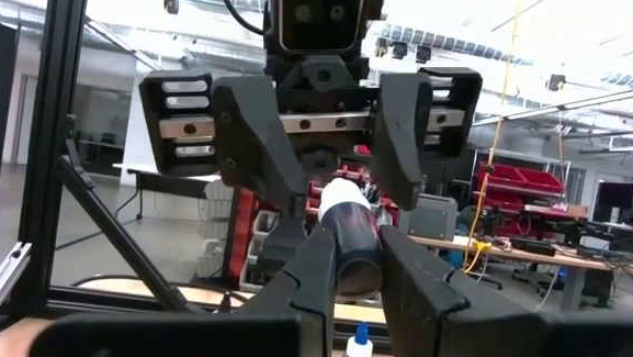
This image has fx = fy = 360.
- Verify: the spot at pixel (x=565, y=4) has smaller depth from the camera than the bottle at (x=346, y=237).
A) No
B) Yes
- A
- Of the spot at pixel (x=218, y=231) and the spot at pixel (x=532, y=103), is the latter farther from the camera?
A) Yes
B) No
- A
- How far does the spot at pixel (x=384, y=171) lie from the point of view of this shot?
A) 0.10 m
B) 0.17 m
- B
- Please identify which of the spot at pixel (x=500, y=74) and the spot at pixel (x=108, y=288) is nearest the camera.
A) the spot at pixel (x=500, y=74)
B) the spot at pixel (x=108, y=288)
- B
